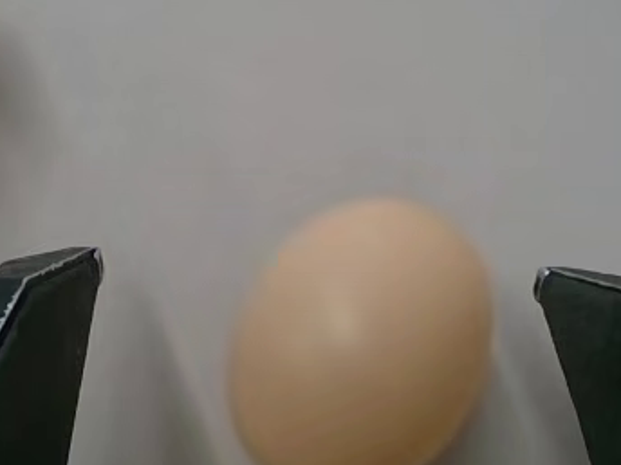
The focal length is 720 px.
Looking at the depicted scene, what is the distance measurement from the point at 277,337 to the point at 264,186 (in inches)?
1.74

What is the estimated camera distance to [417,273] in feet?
0.338

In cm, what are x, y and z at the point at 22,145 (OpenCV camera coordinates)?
(-5.6, -1.7, 13.6)

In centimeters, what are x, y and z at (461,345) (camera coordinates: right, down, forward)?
(2.1, 1.6, 10.2)

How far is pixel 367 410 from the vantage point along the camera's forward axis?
0.313 ft

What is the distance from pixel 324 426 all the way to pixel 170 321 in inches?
1.51

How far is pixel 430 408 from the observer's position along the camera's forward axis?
0.098m

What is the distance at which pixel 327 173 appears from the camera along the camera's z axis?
143 millimetres

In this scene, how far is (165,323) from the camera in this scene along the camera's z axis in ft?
0.399

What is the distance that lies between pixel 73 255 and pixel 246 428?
3.6 centimetres

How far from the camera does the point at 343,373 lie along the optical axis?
0.096 m

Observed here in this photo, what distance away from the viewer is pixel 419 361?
0.098m

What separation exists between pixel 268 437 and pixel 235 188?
0.054 m

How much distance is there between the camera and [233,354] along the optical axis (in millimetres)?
110

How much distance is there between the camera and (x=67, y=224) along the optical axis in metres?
0.128

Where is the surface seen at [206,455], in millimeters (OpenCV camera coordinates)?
(-17, 35, 112)

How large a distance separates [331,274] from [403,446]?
0.026 m
